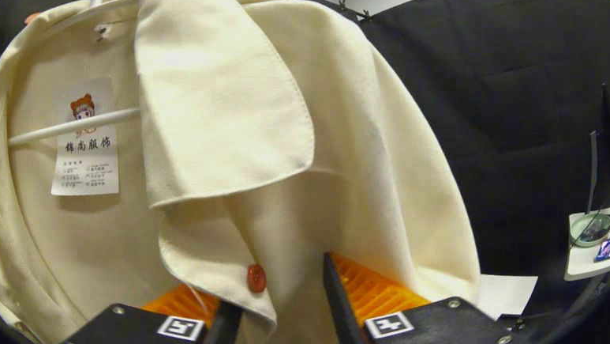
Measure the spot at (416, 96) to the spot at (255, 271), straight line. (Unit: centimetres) It comes to 125.8 cm.
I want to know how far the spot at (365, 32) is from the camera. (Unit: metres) I'd estimate 1.267 m.
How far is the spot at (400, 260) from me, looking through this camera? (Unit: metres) Looks like 0.116 m.
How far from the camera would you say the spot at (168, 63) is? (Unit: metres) Maybe 0.098 m.
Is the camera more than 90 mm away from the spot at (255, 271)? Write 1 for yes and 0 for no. 1
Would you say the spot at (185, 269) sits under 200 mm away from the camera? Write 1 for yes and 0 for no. 1
